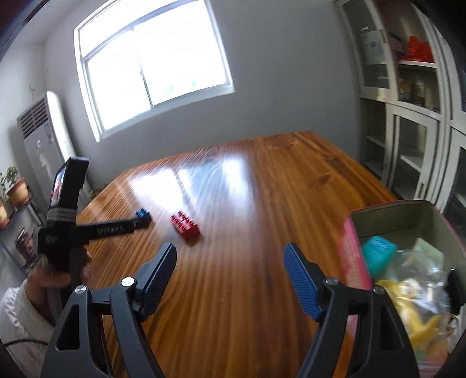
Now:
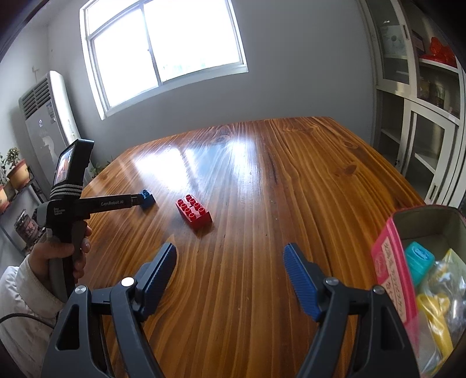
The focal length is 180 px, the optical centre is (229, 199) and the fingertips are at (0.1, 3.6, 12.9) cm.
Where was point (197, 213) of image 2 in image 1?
[187, 226]
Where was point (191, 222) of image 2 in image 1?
[182, 233]
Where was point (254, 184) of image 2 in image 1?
[237, 199]
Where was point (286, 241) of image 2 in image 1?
[262, 246]
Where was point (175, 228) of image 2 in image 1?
[169, 240]
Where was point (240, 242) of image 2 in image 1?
[224, 249]
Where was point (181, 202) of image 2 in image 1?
[174, 217]
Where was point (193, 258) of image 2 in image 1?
[184, 264]
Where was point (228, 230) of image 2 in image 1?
[214, 239]
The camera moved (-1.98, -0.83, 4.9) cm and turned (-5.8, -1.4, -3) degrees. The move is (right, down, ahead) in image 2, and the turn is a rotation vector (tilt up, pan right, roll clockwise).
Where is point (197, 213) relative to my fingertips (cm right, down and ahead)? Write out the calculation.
In image 1: (187, 226)
Lens distortion: small
Without the rotation = (187, 226) rotated by (5.8, 1.4, 3) degrees = (191, 205)
Parallax in y = 205 - 213 = -8 px, too small to triangulate
Depth ~ 26.0 cm
Right of the camera ~ -4.7 cm
Down from the camera ~ 2.2 cm
From the fingertips = (right, down, depth) - fingertips = (-4.7, 2.2, 26.0) - (0.1, 3.6, 12.9) = (-4.8, -1.4, 13.1) cm
Would closing now pinch that exact spot? no
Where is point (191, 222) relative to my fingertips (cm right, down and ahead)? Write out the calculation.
In image 1: (182, 233)
Lens distortion: too large to triangulate
Depth ~ 25.1 cm
Right of the camera ~ -5.5 cm
Down from the camera ~ 3.3 cm
From the fingertips = (right, down, depth) - fingertips = (-5.5, 3.3, 25.1) - (0.1, 3.6, 12.9) = (-5.6, -0.3, 12.2) cm
Would closing now pinch that exact spot? no
